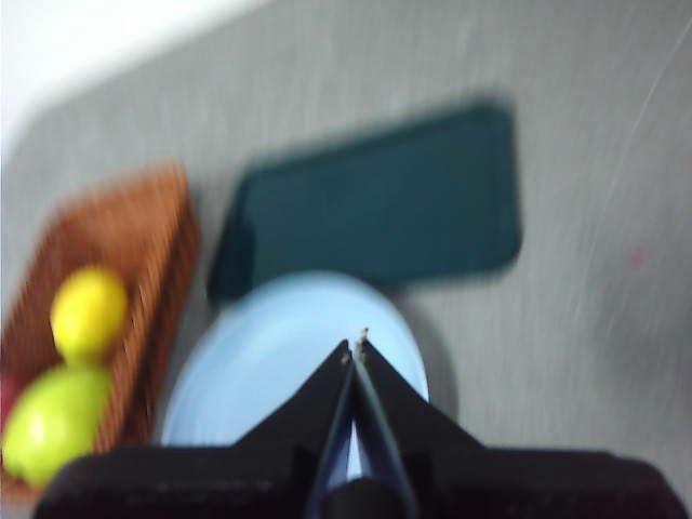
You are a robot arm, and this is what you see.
Is the lemon seen at (90, 303) on the left or right of the gripper as seen in the photo? Tell me briefly.
=> My answer: left.
Which way is the light blue plate seen at (265, 345) from the fingertips, left or right, and how far? Tell me briefly.
=> 2.7 inches left, roughly.
Tell me whether the jaws would still fall short of the light blue plate seen at (265, 345) once pushed 5 inches along their axis. Yes or no?
=> yes
How far forward of the tool tip is the lemon seen at (90, 303), along the tool axis? Tell me briefly.
=> 10.3 inches.
